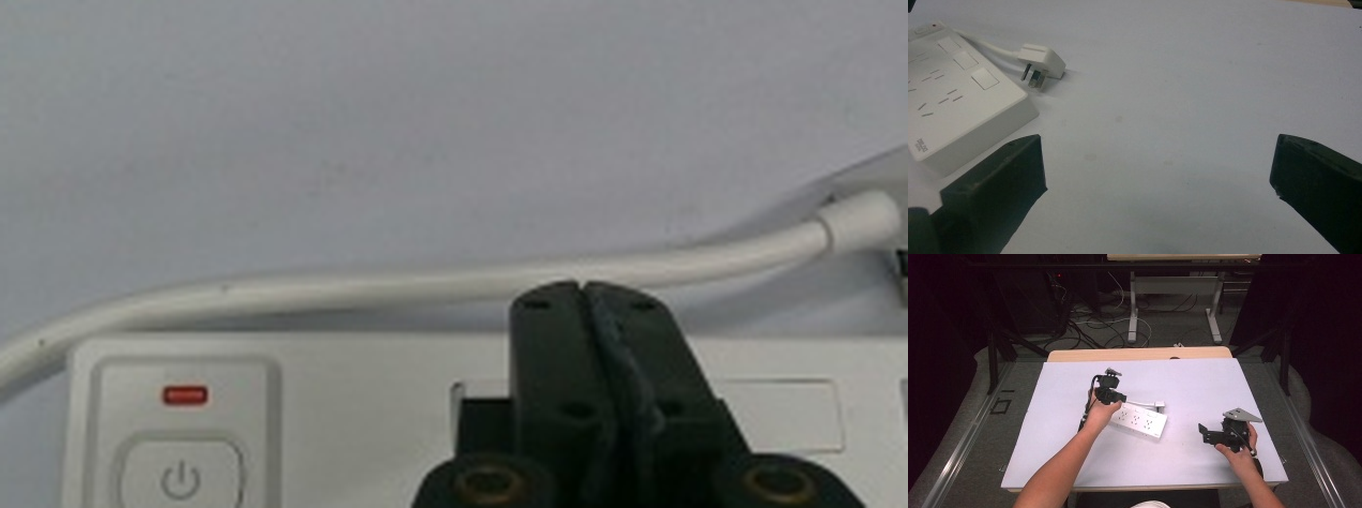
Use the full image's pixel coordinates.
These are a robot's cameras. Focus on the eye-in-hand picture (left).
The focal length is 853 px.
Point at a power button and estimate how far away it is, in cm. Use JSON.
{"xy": [185, 478], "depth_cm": 13.1}
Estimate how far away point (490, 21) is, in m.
0.20
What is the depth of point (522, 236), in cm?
18.4
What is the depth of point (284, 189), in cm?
17.5
